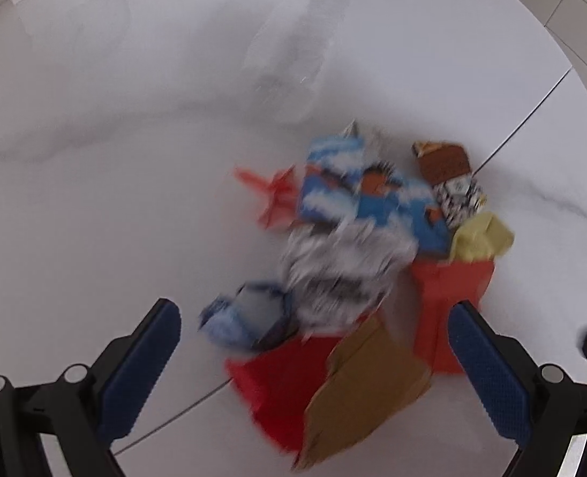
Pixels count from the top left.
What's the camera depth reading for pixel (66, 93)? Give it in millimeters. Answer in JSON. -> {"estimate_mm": 244}
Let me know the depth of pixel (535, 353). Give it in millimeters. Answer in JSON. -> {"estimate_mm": 190}
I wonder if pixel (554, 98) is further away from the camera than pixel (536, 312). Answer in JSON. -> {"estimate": true}
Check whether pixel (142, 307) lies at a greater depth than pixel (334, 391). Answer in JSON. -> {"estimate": true}
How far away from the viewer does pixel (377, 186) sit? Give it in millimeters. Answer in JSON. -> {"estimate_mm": 180}
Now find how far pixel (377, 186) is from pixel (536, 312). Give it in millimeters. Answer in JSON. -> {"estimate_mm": 166}
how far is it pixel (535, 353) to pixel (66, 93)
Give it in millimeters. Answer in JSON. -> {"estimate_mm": 467}
